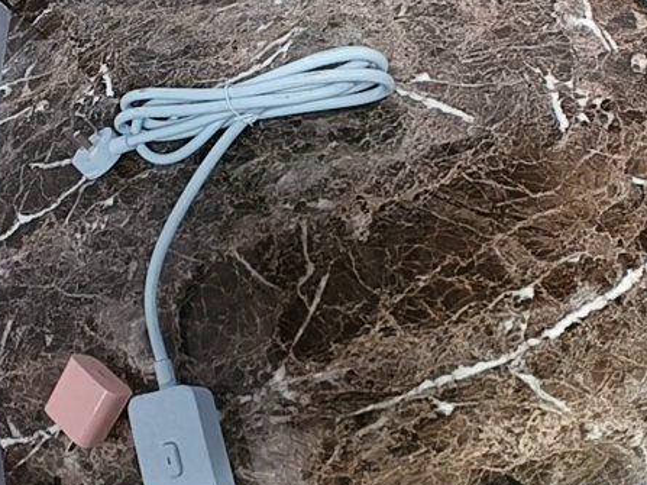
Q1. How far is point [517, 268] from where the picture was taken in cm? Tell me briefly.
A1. Estimated at 24.7 centimeters.

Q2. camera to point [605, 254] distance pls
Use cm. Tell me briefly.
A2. Around 23.8 centimeters.

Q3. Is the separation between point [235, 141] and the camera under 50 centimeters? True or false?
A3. True

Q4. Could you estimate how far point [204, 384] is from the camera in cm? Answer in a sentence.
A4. Its depth is about 26.9 centimeters.

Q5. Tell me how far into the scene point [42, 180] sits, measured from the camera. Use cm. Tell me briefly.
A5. 34.1 centimeters or so.

